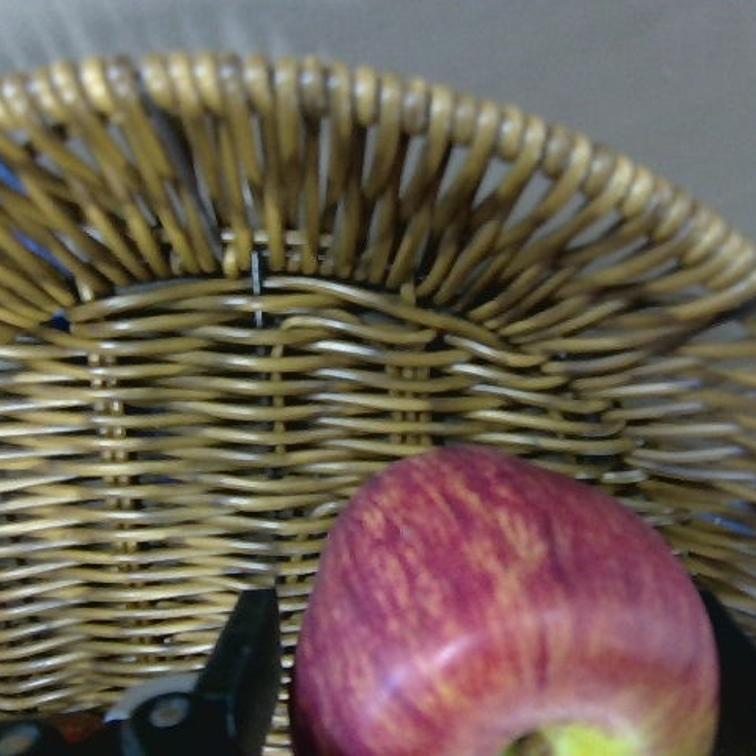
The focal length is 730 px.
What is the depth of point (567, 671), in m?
0.094
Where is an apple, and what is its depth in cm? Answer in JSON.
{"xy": [500, 613], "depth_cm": 9.5}
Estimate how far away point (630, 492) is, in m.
0.157
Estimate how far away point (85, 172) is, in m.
0.105
